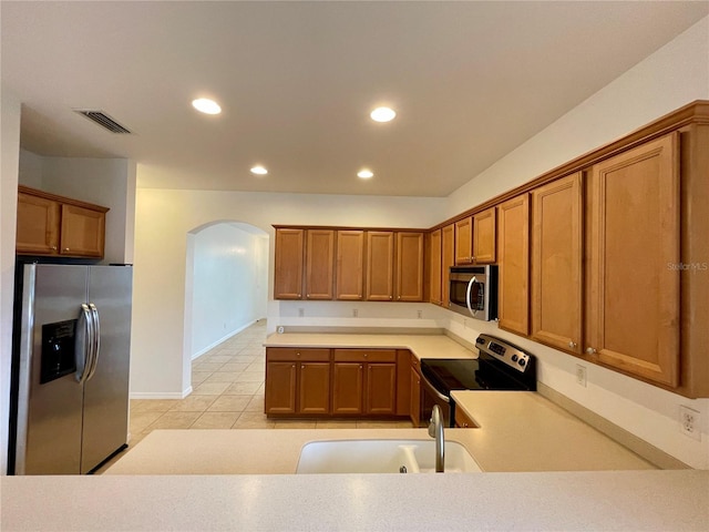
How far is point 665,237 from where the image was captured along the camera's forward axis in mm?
1055

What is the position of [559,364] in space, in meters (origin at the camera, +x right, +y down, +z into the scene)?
(1.34, 0.64, 2.03)

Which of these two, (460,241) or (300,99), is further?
(460,241)

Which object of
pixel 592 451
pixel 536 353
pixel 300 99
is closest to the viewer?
pixel 592 451

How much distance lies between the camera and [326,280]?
3.90 metres

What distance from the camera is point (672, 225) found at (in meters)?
1.03

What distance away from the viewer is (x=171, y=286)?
13.2 ft

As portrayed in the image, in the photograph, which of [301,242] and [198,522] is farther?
[301,242]

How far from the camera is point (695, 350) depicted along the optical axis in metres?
0.99

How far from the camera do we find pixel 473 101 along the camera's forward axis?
185 centimetres

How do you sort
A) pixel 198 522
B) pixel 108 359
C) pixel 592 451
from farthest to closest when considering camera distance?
1. pixel 108 359
2. pixel 592 451
3. pixel 198 522

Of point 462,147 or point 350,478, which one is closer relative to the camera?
point 350,478

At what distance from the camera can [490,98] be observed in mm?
1812

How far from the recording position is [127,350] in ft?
9.59

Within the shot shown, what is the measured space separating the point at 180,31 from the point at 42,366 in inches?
90.4

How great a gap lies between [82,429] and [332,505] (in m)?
2.65

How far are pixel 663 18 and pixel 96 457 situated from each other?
4.44 m

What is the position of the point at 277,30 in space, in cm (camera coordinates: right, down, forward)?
(-33, -100, 133)

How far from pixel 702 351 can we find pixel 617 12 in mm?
1271

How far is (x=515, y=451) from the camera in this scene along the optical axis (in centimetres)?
147

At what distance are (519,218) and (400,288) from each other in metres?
2.12

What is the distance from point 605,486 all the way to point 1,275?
10.3ft

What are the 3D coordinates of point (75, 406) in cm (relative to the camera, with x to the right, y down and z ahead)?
(-213, 107, 239)
